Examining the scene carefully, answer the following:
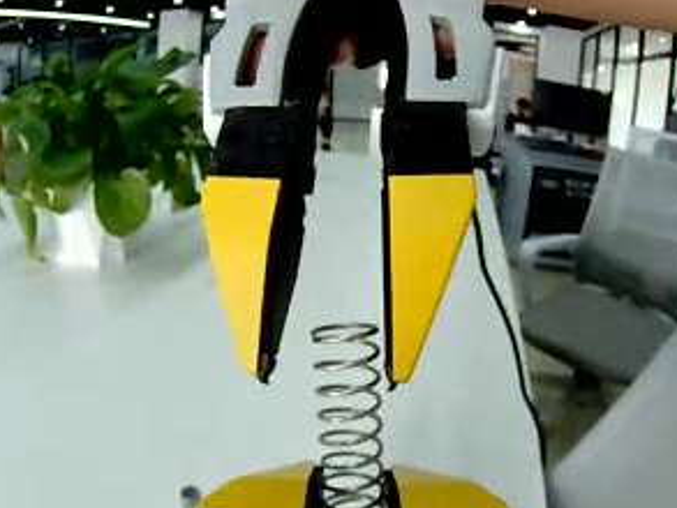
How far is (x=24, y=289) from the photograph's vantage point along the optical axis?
1.756 ft

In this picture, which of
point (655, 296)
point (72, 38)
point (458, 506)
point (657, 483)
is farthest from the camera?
point (72, 38)

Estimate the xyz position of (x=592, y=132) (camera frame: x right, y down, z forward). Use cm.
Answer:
(167.4, -80.4, 286.0)

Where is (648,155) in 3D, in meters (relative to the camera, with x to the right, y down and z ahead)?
(1.018, -0.326, 1.362)

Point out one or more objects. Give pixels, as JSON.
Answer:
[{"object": "spring", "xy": [350, 414]}]

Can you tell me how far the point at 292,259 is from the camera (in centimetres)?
12.4

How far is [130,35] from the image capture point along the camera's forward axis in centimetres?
573.4

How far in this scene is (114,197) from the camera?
1.792 ft

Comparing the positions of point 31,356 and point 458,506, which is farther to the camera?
point 31,356

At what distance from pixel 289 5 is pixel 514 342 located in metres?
0.46

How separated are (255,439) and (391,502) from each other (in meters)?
0.28

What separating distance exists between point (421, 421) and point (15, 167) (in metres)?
0.61

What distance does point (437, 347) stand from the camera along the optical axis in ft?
1.62

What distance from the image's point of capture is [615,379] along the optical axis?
1019 millimetres

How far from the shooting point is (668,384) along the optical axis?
245 millimetres

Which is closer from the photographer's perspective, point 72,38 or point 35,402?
point 35,402

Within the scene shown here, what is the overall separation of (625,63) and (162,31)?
552.2 cm

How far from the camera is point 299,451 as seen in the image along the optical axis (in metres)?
0.34
